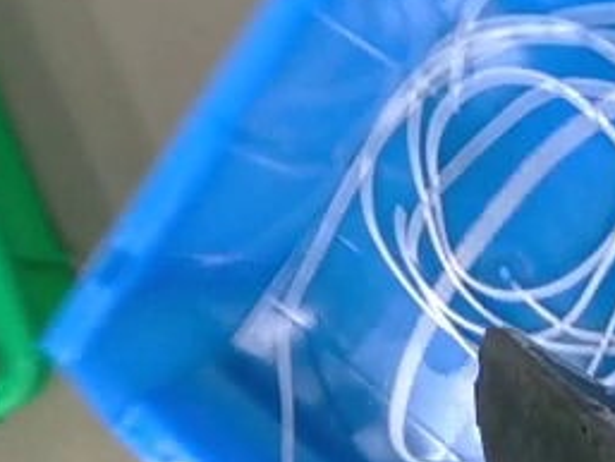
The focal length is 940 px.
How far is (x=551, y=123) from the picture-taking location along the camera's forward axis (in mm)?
311

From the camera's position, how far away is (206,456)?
0.299m

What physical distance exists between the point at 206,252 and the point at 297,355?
0.263 feet

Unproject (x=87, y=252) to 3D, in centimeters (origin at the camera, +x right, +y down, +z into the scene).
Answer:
(-8.9, 0.9, 37.5)

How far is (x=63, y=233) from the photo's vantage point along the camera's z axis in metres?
0.380

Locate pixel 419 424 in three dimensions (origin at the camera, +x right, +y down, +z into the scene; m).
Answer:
(0.038, 0.067, 0.327)

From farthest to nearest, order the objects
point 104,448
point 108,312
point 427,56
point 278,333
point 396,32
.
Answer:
point 104,448 > point 278,333 > point 427,56 > point 396,32 > point 108,312

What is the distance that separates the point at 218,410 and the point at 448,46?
0.147 m

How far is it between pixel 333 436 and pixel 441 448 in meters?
0.039

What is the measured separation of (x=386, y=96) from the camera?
31.9cm

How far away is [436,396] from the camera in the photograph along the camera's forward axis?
0.324 meters

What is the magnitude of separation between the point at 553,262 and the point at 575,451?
0.685ft

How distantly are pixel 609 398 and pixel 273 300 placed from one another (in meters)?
0.232

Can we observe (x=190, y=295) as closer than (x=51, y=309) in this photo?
Yes

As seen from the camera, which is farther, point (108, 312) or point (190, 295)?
point (190, 295)

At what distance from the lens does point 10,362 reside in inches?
12.35

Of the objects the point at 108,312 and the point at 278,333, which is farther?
the point at 278,333

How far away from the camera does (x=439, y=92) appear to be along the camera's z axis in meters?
0.321

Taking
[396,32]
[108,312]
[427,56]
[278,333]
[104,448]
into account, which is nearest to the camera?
[108,312]

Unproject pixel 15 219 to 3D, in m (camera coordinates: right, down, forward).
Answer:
(-0.109, -0.004, 0.344)

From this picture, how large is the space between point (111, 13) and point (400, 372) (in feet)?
0.599

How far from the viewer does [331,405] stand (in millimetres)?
337

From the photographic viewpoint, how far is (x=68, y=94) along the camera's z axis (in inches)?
14.98
